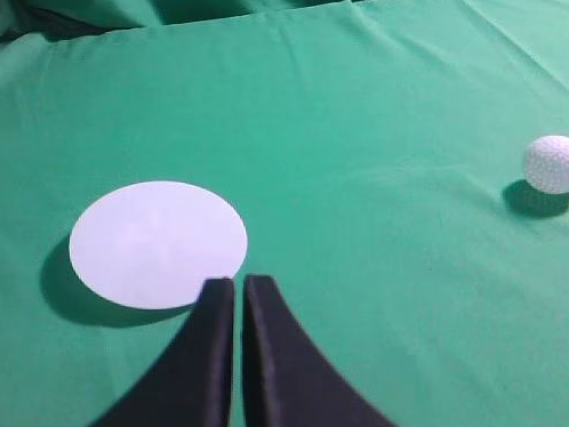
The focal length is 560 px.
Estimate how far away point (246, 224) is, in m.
0.398
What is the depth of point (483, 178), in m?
0.414
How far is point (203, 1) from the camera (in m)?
0.728
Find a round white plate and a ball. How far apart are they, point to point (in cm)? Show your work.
Round white plate: at (147, 242), depth ≈ 38.0 cm
Ball: at (557, 161), depth ≈ 37.1 cm
Offset in the image plane ≈ 27.5 cm
Depth offset = 38.0 - 37.1 = 0.9 cm
Total distance = √(offset in the image plane² + depth offset²) = √(27.5² + 0.9²) = 27.5 cm
